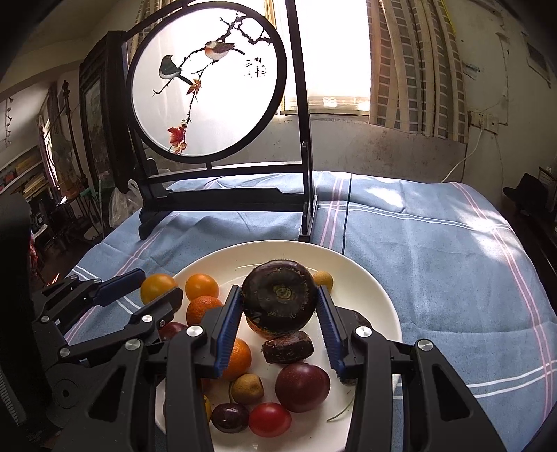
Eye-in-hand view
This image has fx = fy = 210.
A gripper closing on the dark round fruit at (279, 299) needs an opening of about 0.040 meters.
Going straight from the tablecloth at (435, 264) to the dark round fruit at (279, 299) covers 0.262 meters.
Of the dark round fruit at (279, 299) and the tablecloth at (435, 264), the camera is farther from the tablecloth.
